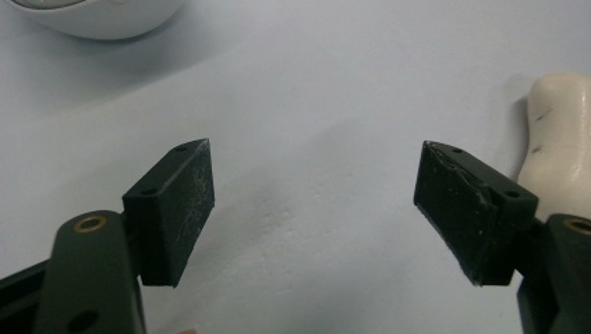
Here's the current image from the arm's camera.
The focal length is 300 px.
What's the depth to the point at <487, 82>? No need to be exact.
0.19m
What's the distance to the point at <92, 137> from the camera position? No need to be exact.
0.14m
Which one is less deep in the scene, the point at <431, 277> or the point at <423, 16>?
The point at <431, 277>
Does the point at <197, 130> appear closer to the camera than the point at <193, 265> in this picture?
No
Would the point at <258, 245> be more than 0.06m from the camera in this shot?
Yes
Roughly how far is the point at <487, 82> from the point at <423, 16> in the actual scene? No need to be exact.
0.06m
